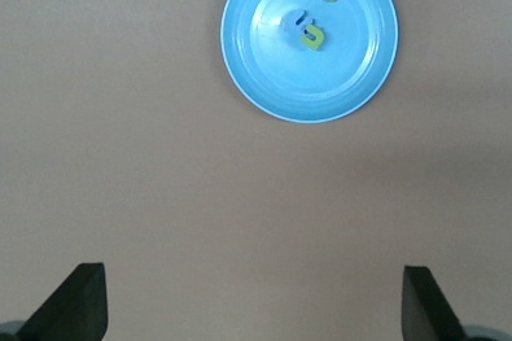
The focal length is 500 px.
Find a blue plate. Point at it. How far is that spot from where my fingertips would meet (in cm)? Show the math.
Where the fingertips would meet: at (253, 294), depth ≈ 16.4 cm
Blue plate: at (270, 47), depth ≈ 59.1 cm
Ahead = object depth - fingertip depth = 59.1 - 16.4 = 42.7 cm
Right of the fingertips ≈ -0.7 cm
Down from the fingertips ≈ -12.9 cm
Straight-line distance = sqrt(ahead^2 + right^2 + down^2) = sqrt(42.7^2 + (-0.7)^2 + (-12.9)^2) = 44.6 cm
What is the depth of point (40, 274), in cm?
64.5
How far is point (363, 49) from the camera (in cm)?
58.6
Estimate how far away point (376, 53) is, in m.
0.581
